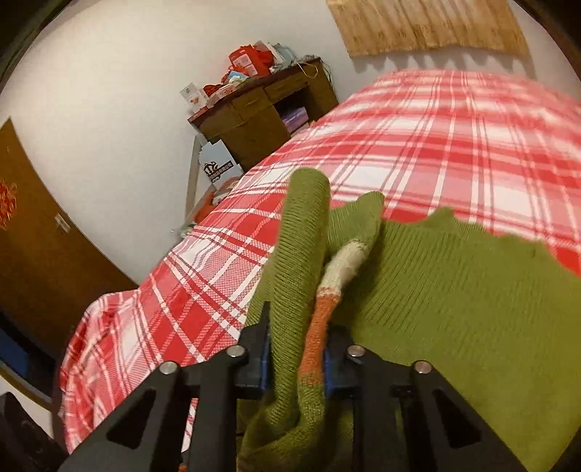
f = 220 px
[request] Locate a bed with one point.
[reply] (453, 145)
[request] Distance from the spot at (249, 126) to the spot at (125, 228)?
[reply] Roughly 45.6 in
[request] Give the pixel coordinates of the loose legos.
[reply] No loose legos in view
